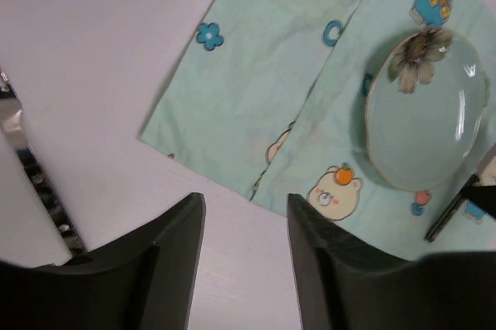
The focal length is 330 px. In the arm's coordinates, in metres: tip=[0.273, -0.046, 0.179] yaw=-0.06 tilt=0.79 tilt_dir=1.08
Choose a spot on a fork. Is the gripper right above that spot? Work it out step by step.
Fork: pixel (5, 109)
Going straight down, the gripper lands at: (178, 150)
Gap right in the picture ≈ -0.129 m
Gap up in the picture ≈ 0.041 m
Picture right, in the arm's axes = (cos(yaw), sin(yaw)) = (cos(-0.06), sin(-0.06)) = (0.998, -0.060)
Picture up, in the arm's axes = (-sin(yaw), cos(yaw)) = (0.060, 0.998)
Move = gap right × picture right + gap up × picture up = -0.129 × (0.998, -0.060) + 0.041 × (0.060, 0.998) = (-0.126, 0.049) m
Goal = tip + move = (0.273, -0.046) + (-0.126, 0.049) = (0.147, 0.003) m
Length of the move = √((-0.126)² + 0.049²) = 0.135 m
Lined up (within 0.02 m)? 0.135 ≥ 0.02, so no
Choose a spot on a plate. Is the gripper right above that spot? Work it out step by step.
Plate: pixel (422, 130)
Going straight down, the gripper lands at: (178, 150)
Gap right in the picture ≈ 0.309 m
Gap up in the picture ≈ 0.008 m
Picture right, in the arm's axes = (cos(yaw), sin(yaw)) = (cos(-0.06), sin(-0.06)) = (0.998, -0.060)
Picture up, in the arm's axes = (-sin(yaw), cos(yaw)) = (0.060, 0.998)
Move = gap right × picture right + gap up × picture up = 0.309 × (0.998, -0.060) + 0.008 × (0.060, 0.998) = (0.309, -0.011) m
Goal = tip + move = (0.273, -0.046) + (0.309, -0.011) = (0.582, -0.057) m
Length of the move = √(0.309² + (-0.011)²) = 0.309 m
Lined up (within 0.02 m)? 0.309 ≥ 0.02, so no
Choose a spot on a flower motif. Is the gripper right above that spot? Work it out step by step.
Flower motif: pixel (414, 55)
Going straight down, the gripper lands at: (178, 150)
Gap right in the picture ≈ 0.278 m
Gap up in the picture ≈ 0.097 m
Picture right, in the arm's axes = (cos(yaw), sin(yaw)) = (cos(-0.06), sin(-0.06)) = (0.998, -0.060)
Picture up, in the arm's axes = (-sin(yaw), cos(yaw)) = (0.060, 0.998)
Move = gap right × picture right + gap up × picture up = 0.278 × (0.998, -0.060) + 0.097 × (0.060, 0.998) = (0.283, 0.080) m
Goal = tip + move = (0.273, -0.046) + (0.283, 0.080) = (0.556, 0.034) m
Length of the move = √(0.283² + 0.080²) = 0.294 m
Lined up (within 0.02 m)? 0.294 ≥ 0.02, so no
